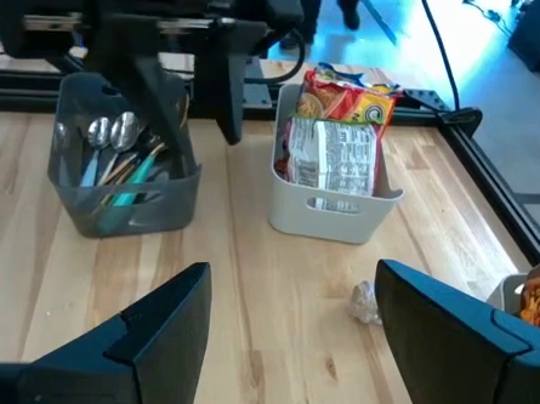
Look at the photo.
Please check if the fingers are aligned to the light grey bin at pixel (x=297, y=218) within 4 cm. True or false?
false

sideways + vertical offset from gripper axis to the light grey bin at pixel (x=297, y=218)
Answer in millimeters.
The in-plane displacement from the gripper axis to the light grey bin at pixel (x=297, y=218) amounts to 25 mm right and 96 mm down.

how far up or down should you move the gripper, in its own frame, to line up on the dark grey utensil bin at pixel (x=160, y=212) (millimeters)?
The up/down move of the end effector in its own frame that lines it up with the dark grey utensil bin at pixel (x=160, y=212) is 80 mm down.

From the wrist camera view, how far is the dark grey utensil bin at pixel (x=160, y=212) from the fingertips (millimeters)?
The dark grey utensil bin at pixel (x=160, y=212) is 309 mm away.

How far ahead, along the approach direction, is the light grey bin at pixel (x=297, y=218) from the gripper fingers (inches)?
Close to 11.8 in.

